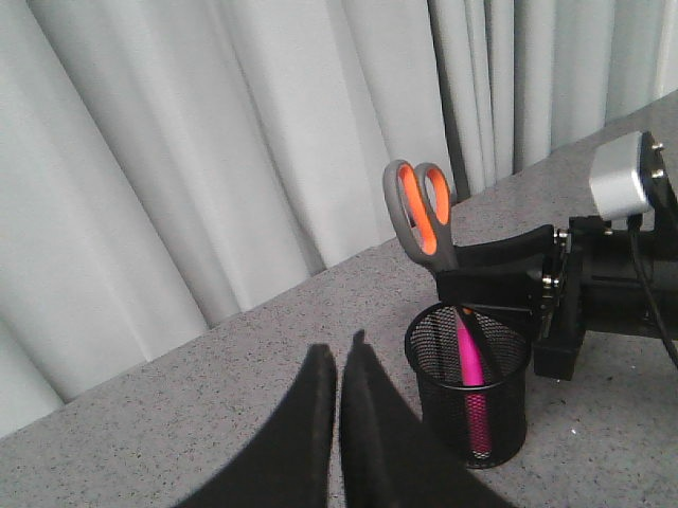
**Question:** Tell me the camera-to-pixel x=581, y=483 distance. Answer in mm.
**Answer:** 372

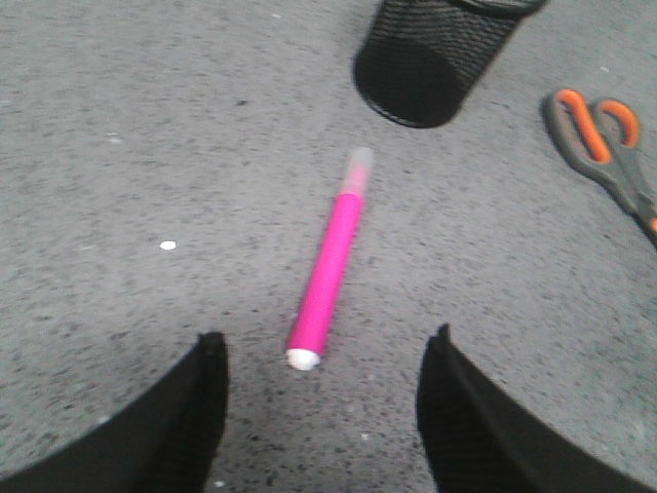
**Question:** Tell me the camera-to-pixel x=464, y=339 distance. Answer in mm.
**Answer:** 272

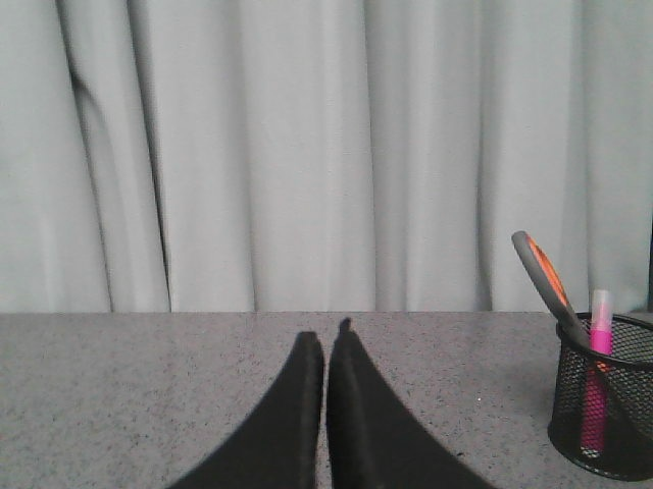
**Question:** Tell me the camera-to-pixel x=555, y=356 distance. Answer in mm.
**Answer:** 552

